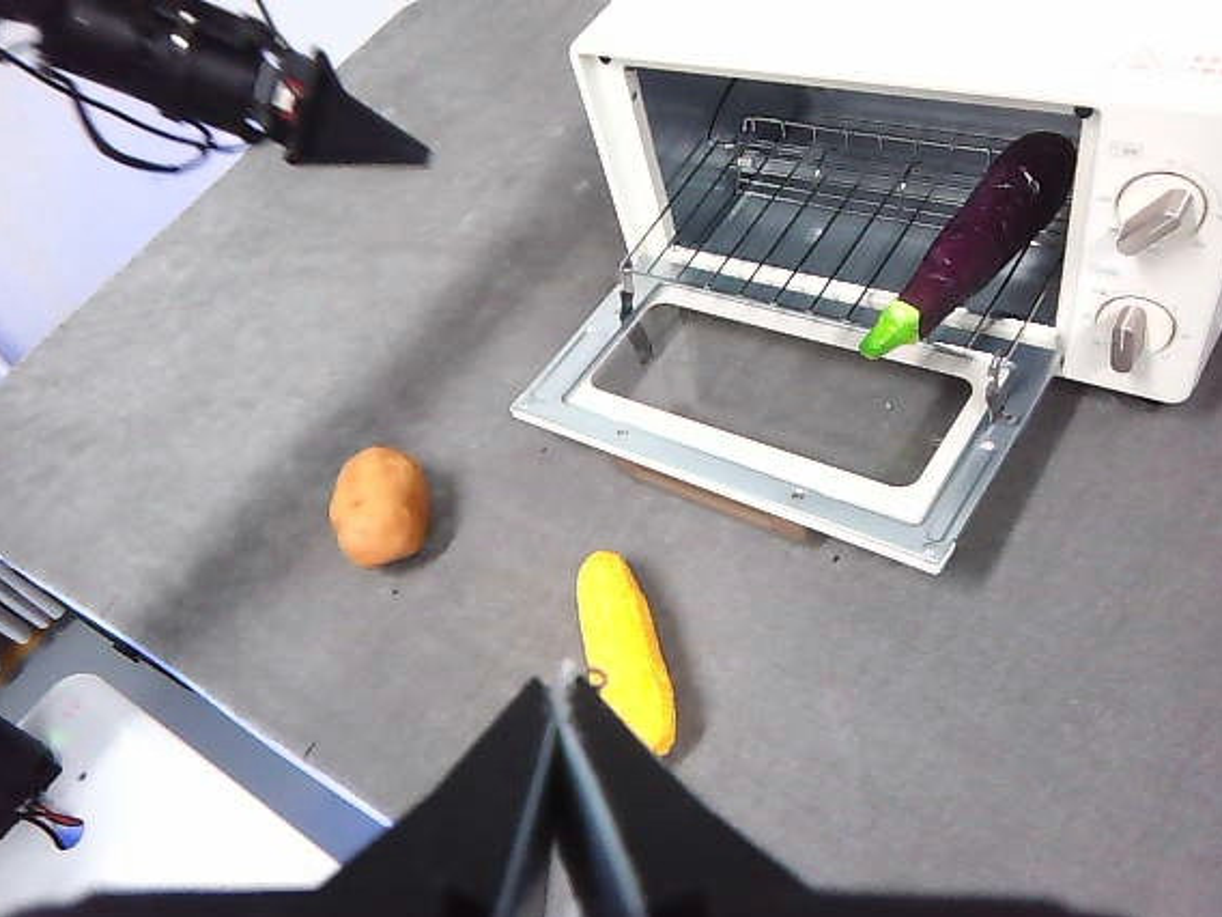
**Is the open door or the eggplant the nearer one?
[A] the open door
[B] the eggplant**
B

**How wide is the eggplant, for grasping purposes?
[A] 1.9 cm
[B] 3.6 cm**
B

**Longest visible extent of the eggplant?
[A] 13.9 cm
[B] 22.2 cm
[C] 35.4 cm**
A

**In the actual world, the eggplant at (982,231) is how far from the bright green stem cap at (891,332)?
[A] 6.9 cm
[B] 10.5 cm**
A

